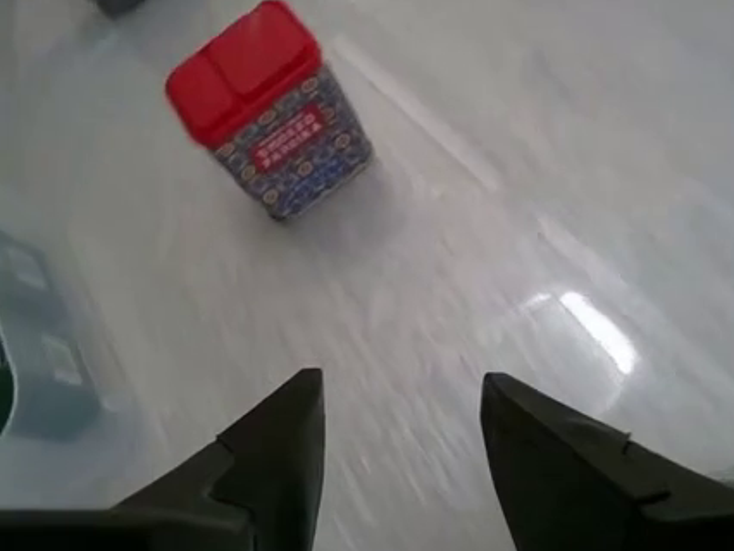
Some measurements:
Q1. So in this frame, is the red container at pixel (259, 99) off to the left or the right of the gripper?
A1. left

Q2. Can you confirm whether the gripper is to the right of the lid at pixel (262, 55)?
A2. yes

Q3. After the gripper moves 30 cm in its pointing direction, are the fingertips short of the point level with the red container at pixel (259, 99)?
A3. no

